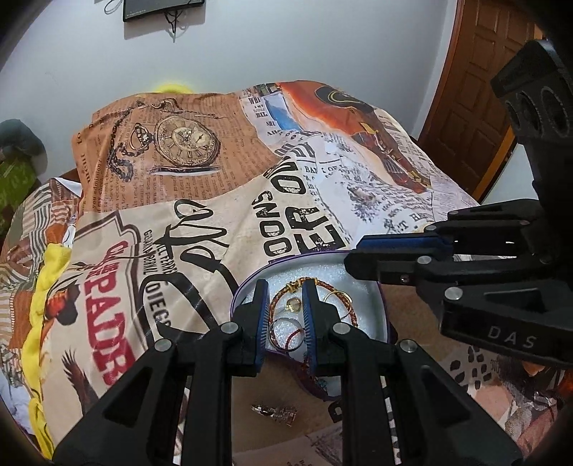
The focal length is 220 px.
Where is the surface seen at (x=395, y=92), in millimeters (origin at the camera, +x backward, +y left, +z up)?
(-1368, -878, 1126)

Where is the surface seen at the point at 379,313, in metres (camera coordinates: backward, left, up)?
(-0.128, -0.061, -0.054)

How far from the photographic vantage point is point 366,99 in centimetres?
135.8

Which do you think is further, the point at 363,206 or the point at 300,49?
the point at 300,49

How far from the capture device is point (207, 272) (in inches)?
6.39

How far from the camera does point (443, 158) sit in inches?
61.41

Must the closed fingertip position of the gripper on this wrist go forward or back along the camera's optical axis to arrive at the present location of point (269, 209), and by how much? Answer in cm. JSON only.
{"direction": "forward", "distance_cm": 7.2}

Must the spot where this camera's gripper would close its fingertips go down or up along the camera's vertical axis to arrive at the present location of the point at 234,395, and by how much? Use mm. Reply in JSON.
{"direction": "down", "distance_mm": 74}

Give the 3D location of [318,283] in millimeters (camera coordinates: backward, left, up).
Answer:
(-144, -21, -35)

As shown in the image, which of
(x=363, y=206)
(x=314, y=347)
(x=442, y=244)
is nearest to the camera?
(x=314, y=347)

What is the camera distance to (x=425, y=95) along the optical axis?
4.785ft

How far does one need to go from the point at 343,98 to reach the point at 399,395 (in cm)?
62.6

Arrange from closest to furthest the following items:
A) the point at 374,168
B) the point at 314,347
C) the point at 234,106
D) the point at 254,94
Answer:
the point at 314,347 → the point at 374,168 → the point at 234,106 → the point at 254,94

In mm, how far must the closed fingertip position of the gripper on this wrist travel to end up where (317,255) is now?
34

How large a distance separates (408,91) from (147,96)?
193.0 cm

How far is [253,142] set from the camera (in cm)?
42.0

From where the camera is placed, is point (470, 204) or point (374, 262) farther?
point (470, 204)

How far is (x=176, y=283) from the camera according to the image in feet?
0.495

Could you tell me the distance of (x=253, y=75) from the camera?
3.245ft

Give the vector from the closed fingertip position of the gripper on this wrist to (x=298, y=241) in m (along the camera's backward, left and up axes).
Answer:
(-0.062, -0.011, 0.026)

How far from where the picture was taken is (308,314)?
9.3 centimetres

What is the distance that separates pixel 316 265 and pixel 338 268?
0.052ft

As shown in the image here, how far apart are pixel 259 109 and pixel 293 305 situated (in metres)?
0.532

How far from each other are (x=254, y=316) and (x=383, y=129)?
21.08 inches

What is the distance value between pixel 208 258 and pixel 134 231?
172mm

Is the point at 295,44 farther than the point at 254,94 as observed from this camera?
Yes

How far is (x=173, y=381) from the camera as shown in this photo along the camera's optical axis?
54mm
